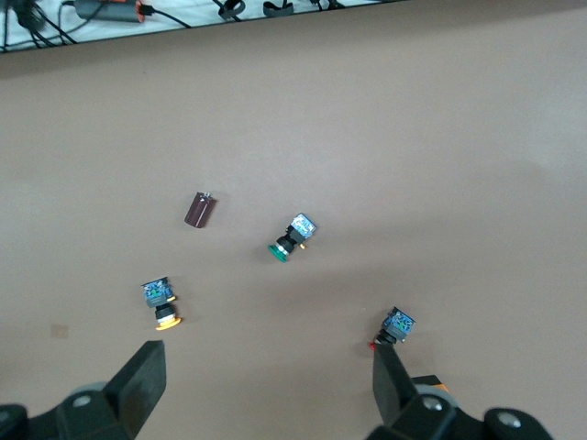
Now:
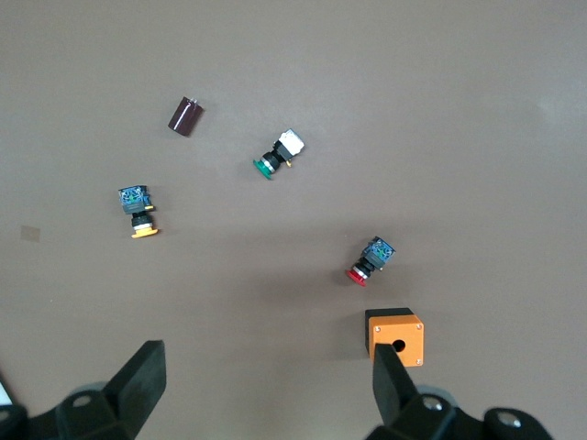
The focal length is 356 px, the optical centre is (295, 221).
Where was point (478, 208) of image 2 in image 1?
[493, 270]
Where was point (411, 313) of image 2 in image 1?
[438, 381]
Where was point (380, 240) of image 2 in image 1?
[399, 312]
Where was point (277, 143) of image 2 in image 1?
[289, 228]
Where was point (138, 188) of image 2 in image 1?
[160, 281]
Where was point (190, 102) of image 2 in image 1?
[203, 197]
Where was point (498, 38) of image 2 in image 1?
[492, 108]
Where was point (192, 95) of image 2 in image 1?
[205, 189]
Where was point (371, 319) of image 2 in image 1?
hidden
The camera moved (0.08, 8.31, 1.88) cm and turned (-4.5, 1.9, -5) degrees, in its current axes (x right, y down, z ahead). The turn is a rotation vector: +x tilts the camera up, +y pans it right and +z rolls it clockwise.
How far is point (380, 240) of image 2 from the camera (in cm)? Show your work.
Same point in image 1: (399, 312)
Lens distortion: small
Without the rotation = (399, 312) rotated by (4.5, -1.9, 5) degrees = (378, 290)
Parallax in y = 290 − 240 = 50 px
Pixels from centre = 290 − 221 = 69 px
Depth = (focal length × move down − pixels from centre × move ahead) ÷ parallax = (356 × 8.31 − 69 × 1.88) ÷ 50 = (2958.36 − 129.72) ÷ 50 = 2828.64 ÷ 50 = 56.6 cm
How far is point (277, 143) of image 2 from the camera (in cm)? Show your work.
Same point in image 1: (289, 228)
Lens distortion: small
Without the rotation = (289, 228) rotated by (4.5, -1.9, 5) degrees = (278, 199)
Parallax in y = 199 − 143 = 56 px
Pixels from centre = 199 − 221 = -22 px
Depth = (focal length × move down − pixels from centre × move ahead) ÷ parallax = (356 × 8.31 − (-22) × 1.88) ÷ 56 = (2958.36 − (-41.36)) ÷ 56 = 2999.72 ÷ 56 = 53.6 cm
